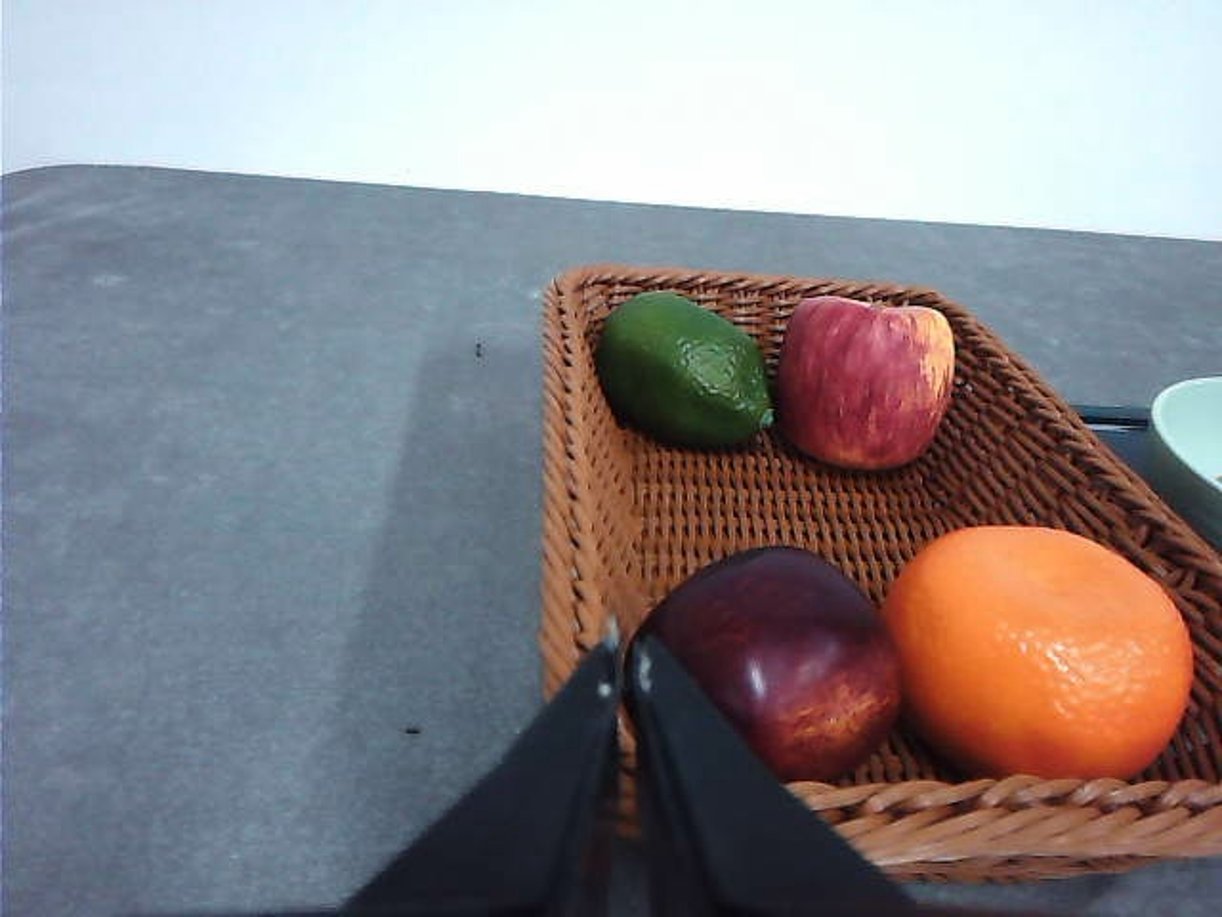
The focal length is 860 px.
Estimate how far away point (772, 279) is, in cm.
41.6
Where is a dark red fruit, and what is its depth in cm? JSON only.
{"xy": [779, 658], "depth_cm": 20.0}
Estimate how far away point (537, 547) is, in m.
0.331
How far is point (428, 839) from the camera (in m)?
0.078
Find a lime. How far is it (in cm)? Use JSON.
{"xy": [684, 369], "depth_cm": 35.0}
